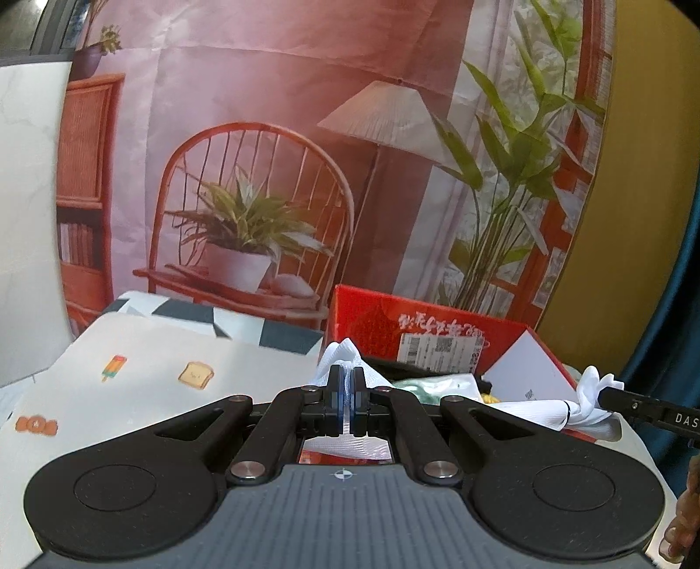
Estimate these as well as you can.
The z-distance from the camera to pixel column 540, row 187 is 57.7 centimeters.
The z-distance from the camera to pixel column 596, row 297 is 62.1 centimeters.
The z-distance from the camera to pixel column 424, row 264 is 66.1 centimeters.
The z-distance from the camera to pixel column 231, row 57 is 46.0 centimeters.
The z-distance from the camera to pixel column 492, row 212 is 60.6 centimeters.
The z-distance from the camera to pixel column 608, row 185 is 54.2 centimeters.
